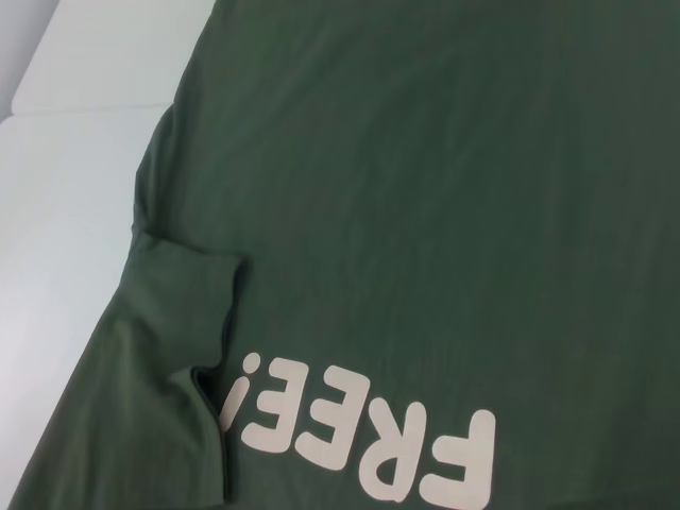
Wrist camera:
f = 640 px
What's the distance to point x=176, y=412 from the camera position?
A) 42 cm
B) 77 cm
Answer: A) 42 cm
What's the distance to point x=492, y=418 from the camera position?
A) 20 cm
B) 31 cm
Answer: B) 31 cm
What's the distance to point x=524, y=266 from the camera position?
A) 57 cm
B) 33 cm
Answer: B) 33 cm
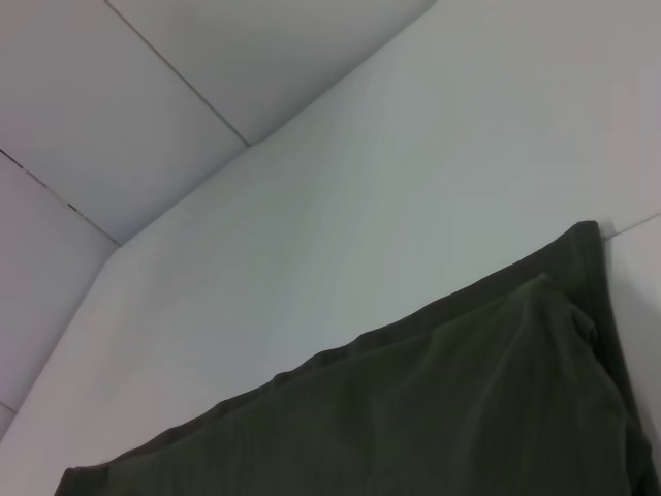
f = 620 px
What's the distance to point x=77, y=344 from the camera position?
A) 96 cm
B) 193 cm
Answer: A) 96 cm
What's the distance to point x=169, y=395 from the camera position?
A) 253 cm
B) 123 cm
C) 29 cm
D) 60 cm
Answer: D) 60 cm
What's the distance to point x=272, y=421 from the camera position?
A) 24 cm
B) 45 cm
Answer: B) 45 cm
